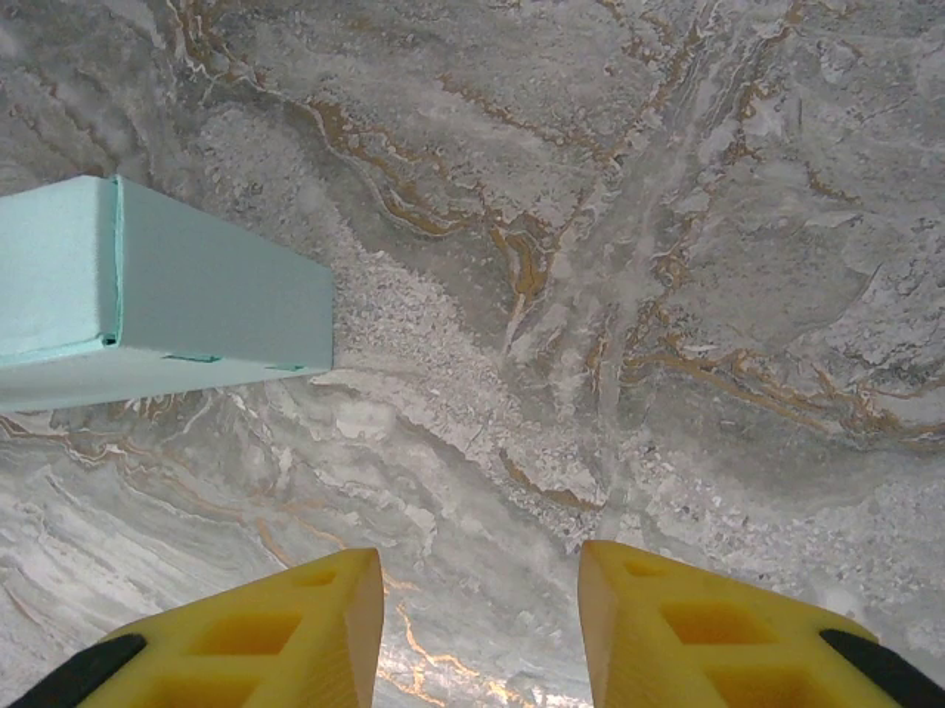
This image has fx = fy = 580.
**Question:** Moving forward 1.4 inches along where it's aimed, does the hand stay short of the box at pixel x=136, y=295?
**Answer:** Yes

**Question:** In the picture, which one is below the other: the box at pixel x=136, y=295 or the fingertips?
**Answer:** The fingertips

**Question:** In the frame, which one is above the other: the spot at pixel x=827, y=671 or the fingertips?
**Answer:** The fingertips

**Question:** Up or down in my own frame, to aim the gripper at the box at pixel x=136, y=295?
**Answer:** Up

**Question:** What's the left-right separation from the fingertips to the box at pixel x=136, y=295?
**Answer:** Left by 8.0 centimeters

